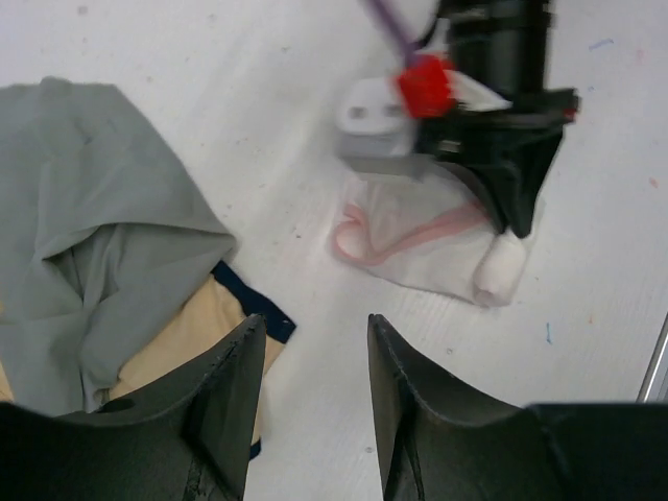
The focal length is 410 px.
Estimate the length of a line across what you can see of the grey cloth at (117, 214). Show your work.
Real size ≈ 22.0 cm
Opposite edges: (117, 90), (117, 374)
Apparent size = 374 - 90 = 284 px
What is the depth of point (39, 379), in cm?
26.5
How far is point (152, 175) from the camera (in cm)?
30.1
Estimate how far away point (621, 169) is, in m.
0.339
